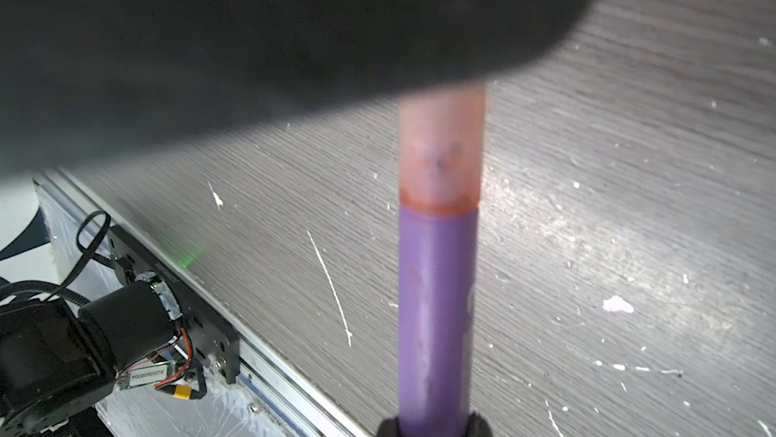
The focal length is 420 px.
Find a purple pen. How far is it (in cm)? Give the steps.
Position in the image: (434, 316)
Edges: (399, 324), (472, 327)
Size in the image = sqrt((472 - 399)**2 + (327 - 324)**2) = 73 px
Physical size ~ 1.3 cm
Depth = focal length * physical size / size in the image = 420 * 1.3 / 73 = 7.5 cm
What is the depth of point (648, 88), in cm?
13.9
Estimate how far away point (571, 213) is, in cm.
16.7
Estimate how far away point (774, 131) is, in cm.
12.5
